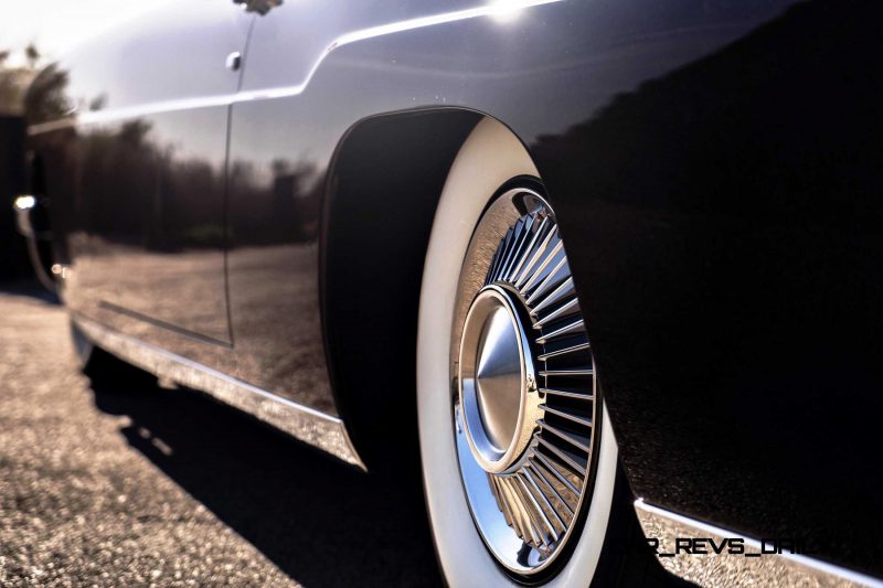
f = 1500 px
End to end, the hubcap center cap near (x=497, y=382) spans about 0.20 m.
